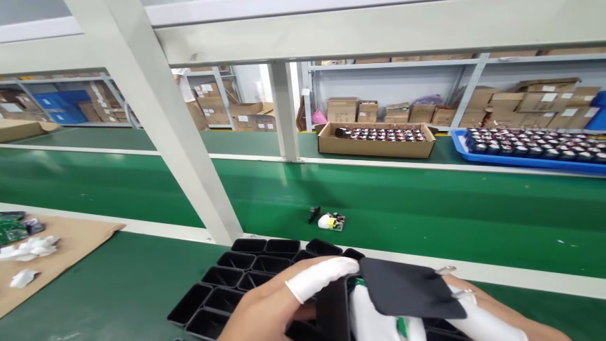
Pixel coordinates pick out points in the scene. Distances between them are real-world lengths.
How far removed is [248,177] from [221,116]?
3148 millimetres

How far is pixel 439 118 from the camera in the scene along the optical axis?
2.92 m

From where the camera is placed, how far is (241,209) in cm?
55.6

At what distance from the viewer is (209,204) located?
343 millimetres

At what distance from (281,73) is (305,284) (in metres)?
0.63

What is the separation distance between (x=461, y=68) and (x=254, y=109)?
2.81 meters

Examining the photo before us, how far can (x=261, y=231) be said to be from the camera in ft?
1.54

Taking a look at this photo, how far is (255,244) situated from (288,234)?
10.3 cm

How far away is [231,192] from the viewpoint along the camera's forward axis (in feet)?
2.11

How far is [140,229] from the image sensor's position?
48.9 cm

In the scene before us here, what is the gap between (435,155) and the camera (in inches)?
30.13

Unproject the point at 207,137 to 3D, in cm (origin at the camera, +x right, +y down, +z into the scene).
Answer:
(-100.9, -46.4, 232.4)

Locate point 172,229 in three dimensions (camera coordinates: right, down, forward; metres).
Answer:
(-0.286, 0.171, 0.480)

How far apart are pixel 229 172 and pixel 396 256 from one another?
0.61 meters

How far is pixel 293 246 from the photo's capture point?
36.3 centimetres

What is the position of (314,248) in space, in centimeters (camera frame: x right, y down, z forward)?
(1.9, 16.9, 35.3)

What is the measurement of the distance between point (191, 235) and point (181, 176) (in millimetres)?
238

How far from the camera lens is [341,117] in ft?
10.20
